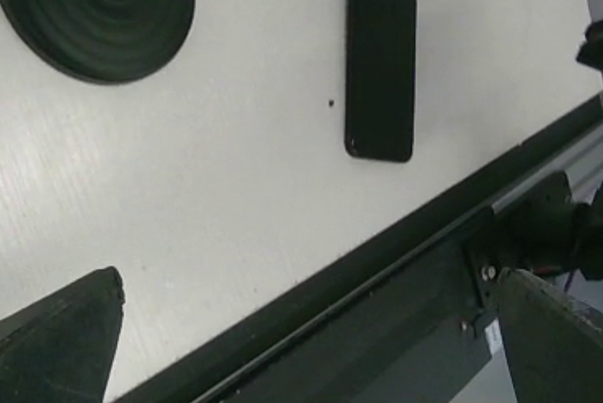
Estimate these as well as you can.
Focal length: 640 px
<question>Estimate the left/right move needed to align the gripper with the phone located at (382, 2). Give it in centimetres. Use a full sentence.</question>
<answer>The arm's lateral step to align the jaws with the phone located at (382, 2) is 5.4 centimetres right.</answer>
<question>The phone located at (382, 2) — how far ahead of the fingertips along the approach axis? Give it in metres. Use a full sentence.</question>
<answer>The forward distance from the fingertips along the approach axis to the phone located at (382, 2) is 0.362 metres.</answer>
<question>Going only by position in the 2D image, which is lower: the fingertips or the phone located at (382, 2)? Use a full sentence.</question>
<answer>The fingertips are lower in the 2D image.</answer>
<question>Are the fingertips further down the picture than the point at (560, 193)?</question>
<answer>Yes.</answer>
